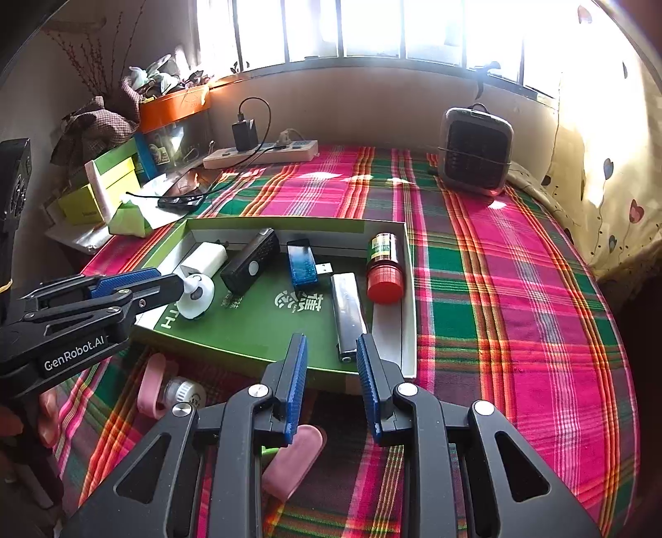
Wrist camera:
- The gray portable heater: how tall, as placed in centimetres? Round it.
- 12 centimetres
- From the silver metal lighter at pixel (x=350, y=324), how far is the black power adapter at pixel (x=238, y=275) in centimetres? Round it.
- 10 centimetres
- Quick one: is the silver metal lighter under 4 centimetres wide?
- yes
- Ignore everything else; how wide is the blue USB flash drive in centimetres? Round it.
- 2 centimetres
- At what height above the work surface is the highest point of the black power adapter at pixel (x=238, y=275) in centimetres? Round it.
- 3 centimetres
